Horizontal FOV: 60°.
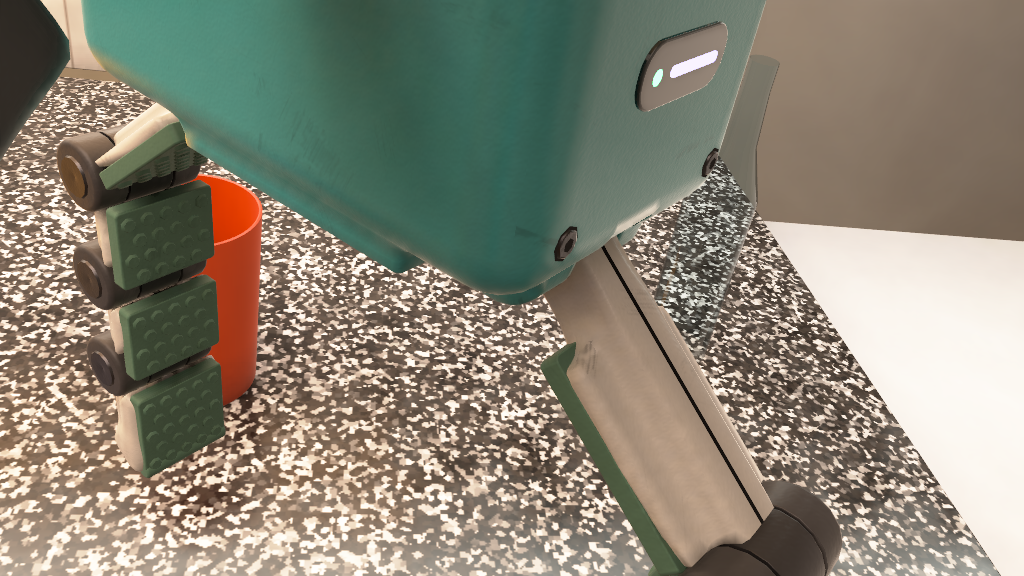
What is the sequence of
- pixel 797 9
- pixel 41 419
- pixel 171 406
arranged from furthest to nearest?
1. pixel 797 9
2. pixel 41 419
3. pixel 171 406

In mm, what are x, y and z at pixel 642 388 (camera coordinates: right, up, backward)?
(17, -13, -112)

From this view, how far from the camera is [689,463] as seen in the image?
0.112m

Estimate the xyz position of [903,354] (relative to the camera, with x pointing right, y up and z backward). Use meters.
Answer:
(0.394, -0.067, -0.896)

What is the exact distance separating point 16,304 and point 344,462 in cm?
28.0

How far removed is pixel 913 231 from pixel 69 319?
5.749 ft

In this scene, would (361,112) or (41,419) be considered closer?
(361,112)

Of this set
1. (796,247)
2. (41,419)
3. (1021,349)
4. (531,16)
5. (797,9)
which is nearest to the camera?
(531,16)

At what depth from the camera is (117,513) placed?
0.503 m

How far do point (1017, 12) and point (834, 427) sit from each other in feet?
4.467

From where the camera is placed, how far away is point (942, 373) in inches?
34.57

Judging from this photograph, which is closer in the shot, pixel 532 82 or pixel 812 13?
pixel 532 82

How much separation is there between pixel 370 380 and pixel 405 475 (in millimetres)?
93

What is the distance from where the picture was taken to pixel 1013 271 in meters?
1.083

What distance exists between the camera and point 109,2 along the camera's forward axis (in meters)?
0.118

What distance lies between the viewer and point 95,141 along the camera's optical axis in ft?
0.567

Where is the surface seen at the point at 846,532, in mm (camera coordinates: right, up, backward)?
(217, -159, -577)

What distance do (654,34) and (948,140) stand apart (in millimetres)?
1934

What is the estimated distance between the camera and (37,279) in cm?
66.5

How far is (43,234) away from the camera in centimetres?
71.3

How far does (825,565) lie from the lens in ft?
0.386

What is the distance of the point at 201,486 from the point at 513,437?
0.201 m

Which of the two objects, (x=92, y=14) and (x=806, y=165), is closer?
(x=92, y=14)
